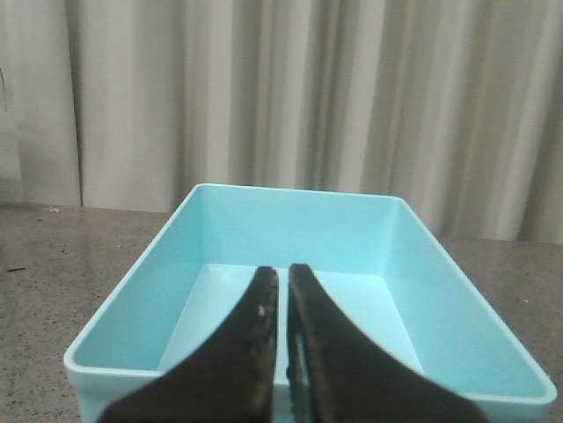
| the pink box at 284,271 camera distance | Pink box not found |
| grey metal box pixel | Can't see any grey metal box |
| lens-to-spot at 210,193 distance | 49.4cm |
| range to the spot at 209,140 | 67.6cm |
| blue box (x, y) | 221,229 |
